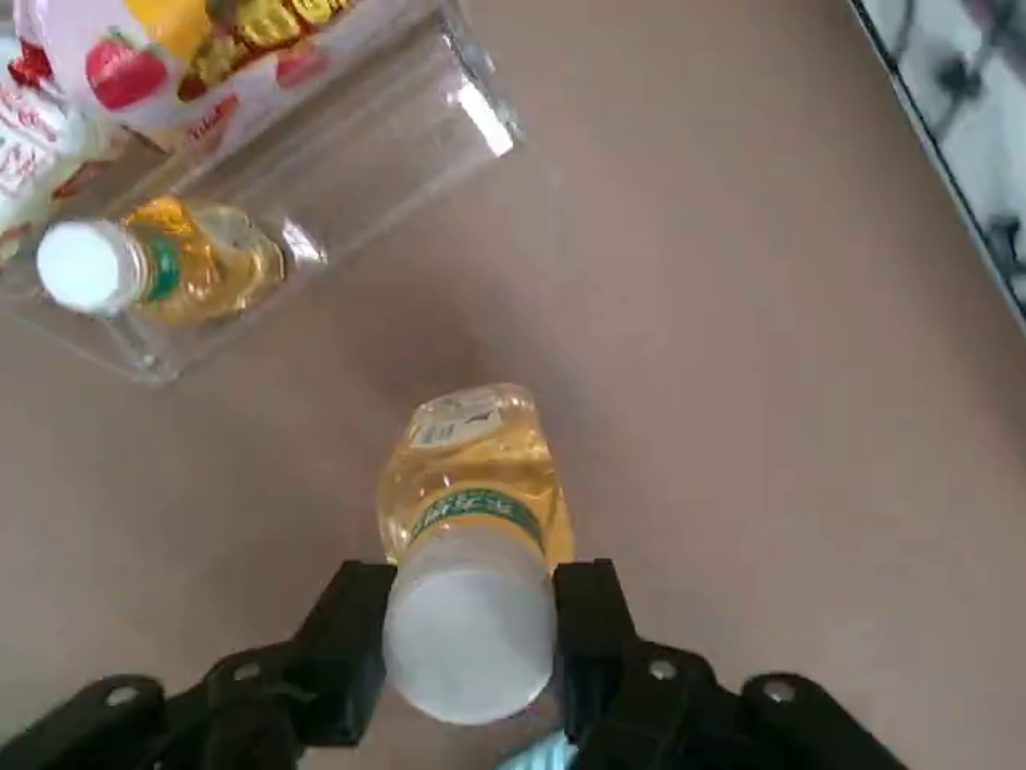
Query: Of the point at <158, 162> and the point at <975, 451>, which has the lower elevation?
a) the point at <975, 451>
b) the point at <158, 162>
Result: a)
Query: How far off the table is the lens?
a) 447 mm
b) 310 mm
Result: a)
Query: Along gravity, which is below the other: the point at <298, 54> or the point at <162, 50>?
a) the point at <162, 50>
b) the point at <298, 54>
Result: b)
